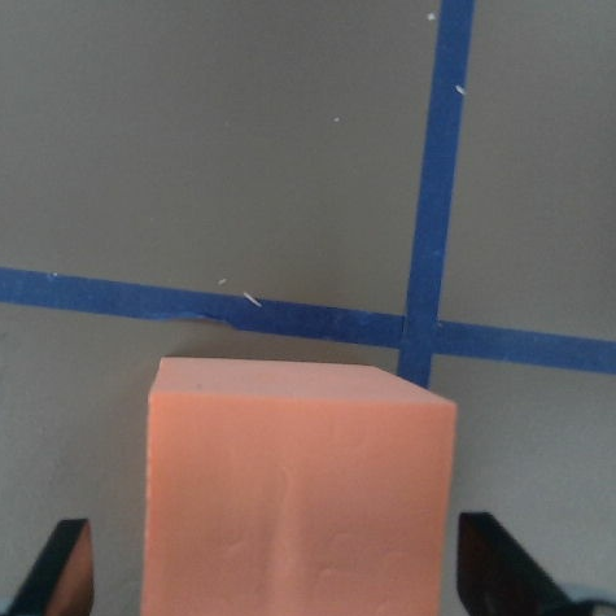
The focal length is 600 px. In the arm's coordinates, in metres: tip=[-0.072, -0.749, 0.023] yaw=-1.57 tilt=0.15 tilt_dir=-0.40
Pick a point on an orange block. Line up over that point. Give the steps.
Orange block: at (298, 476)
Going straight down, the gripper lands at: (270, 530)
Gap right in the image ~ 0.001 m
Gap up in the image ~ 0.024 m
Image right, in the arm's axes = (cos(yaw), sin(yaw)) = (cos(-1.57), sin(-1.57)) = (0.001, -1.000)
Image up, in the arm's axes = (-sin(yaw), cos(yaw)) = (1.000, 0.001)
Move = gap right * image right + gap up * image up = 0.001 * (0.001, -1.000) + 0.024 * (1.000, 0.001) = (0.024, -0.001) m
Goal = tip + move = (-0.072, -0.749) + (0.024, -0.001) = (-0.048, -0.750) m
Length of the move = sqrt(0.024**2 + (-0.001)**2) = 0.024 m
Lined up before moving (within 0.02 m)? 0.024 >= 0.02, so no
